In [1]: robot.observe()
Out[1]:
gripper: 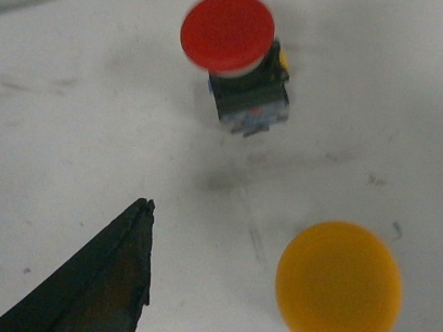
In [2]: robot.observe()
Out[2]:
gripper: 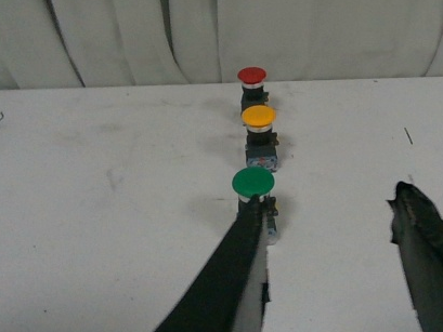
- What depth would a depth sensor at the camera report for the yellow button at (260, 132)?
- 48 cm
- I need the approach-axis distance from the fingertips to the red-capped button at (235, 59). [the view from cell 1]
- 8 cm
